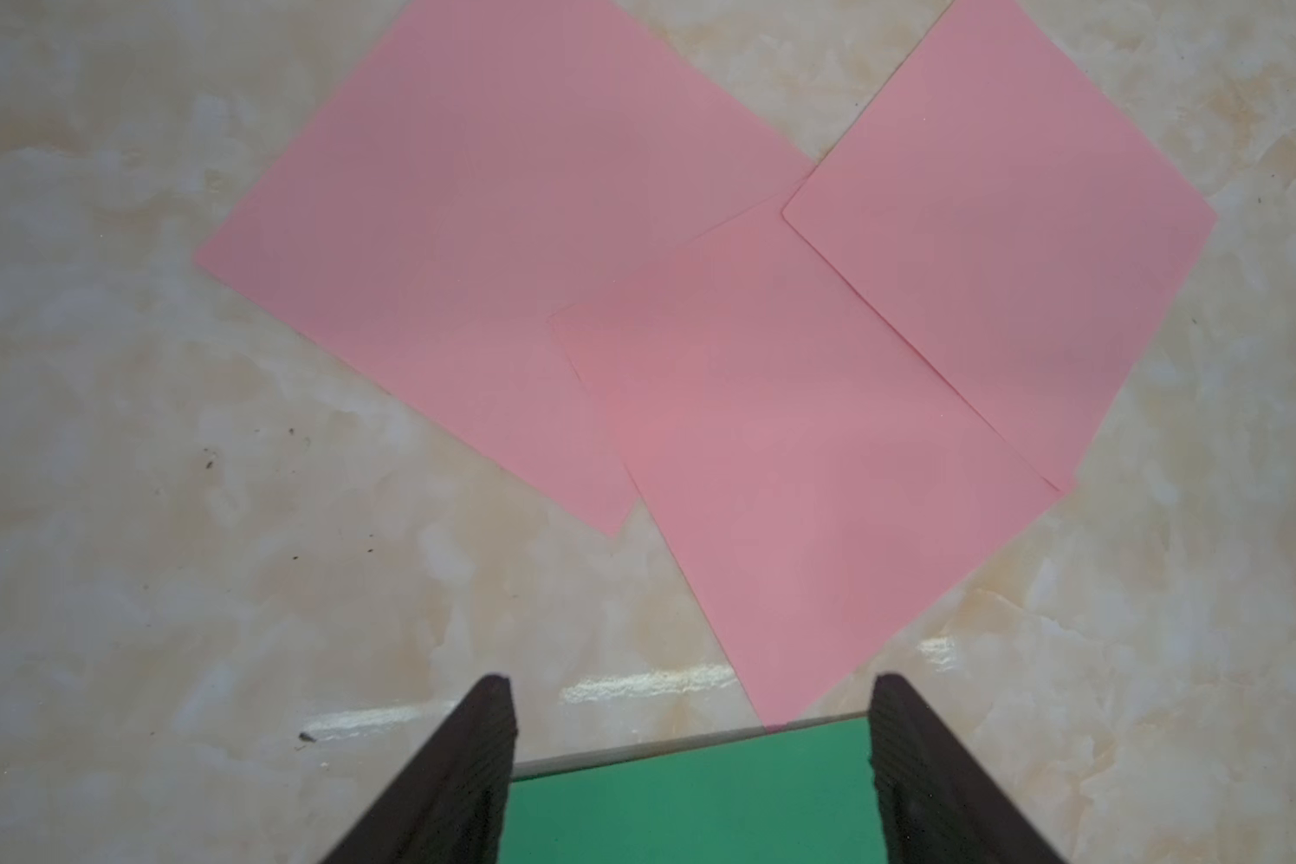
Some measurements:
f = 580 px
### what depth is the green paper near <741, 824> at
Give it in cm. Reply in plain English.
Somewhere near 23.3 cm.

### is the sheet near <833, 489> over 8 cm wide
Yes

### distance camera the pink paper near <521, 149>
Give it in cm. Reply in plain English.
About 25.1 cm.

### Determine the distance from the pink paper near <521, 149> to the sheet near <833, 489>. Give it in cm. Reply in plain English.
Around 19.6 cm, point to point.

